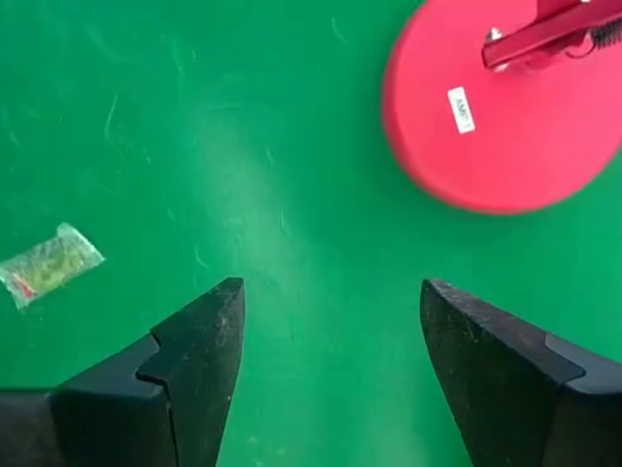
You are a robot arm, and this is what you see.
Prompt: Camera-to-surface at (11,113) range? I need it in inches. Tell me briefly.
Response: Estimated at 11.9 inches.

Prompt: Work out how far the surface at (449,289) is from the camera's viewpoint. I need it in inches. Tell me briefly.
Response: It's roughly 3.8 inches from the lens.

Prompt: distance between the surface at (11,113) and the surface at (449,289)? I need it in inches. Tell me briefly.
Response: Around 13.3 inches.

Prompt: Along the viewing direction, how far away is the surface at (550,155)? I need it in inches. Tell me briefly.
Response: Roughly 9.8 inches.

